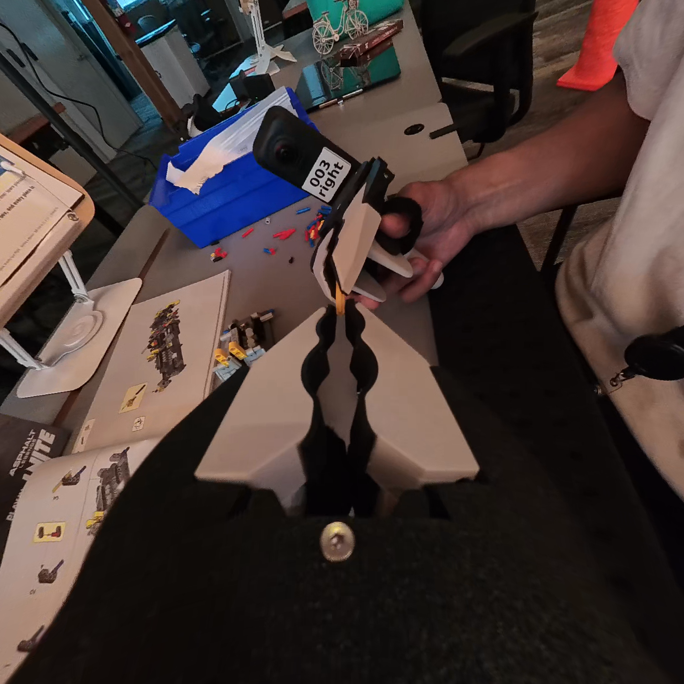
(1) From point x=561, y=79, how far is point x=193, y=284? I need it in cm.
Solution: Roughly 233.8 cm in a straight line.
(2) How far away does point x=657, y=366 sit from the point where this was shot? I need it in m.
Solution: Maybe 0.185 m.
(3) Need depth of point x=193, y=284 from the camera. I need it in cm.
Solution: That's 46.9 cm.
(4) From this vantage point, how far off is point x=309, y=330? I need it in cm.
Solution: Maybe 11.5 cm.
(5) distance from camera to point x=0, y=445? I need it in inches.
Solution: It's roughly 12.2 in from the lens.
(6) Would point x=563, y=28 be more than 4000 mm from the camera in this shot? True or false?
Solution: false
